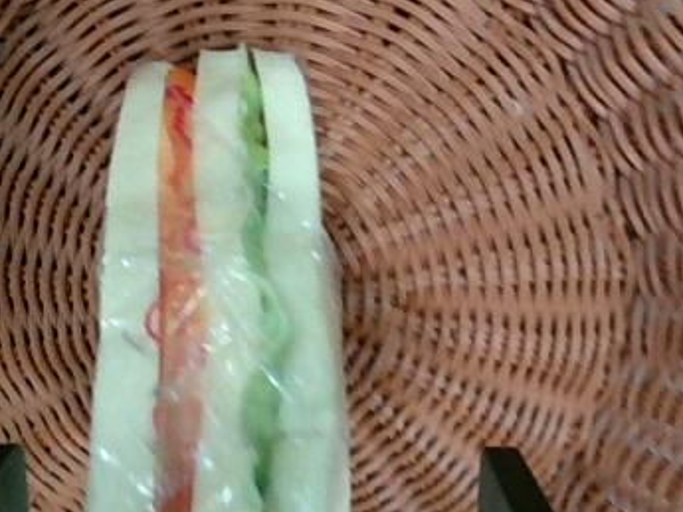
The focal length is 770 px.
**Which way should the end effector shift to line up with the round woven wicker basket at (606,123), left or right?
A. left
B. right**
B

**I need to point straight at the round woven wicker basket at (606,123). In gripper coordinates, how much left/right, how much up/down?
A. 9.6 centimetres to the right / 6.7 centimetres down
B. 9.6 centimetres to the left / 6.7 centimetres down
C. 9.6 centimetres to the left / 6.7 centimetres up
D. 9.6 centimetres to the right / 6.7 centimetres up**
D

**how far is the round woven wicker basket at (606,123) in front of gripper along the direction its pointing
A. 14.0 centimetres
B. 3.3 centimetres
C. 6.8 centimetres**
C

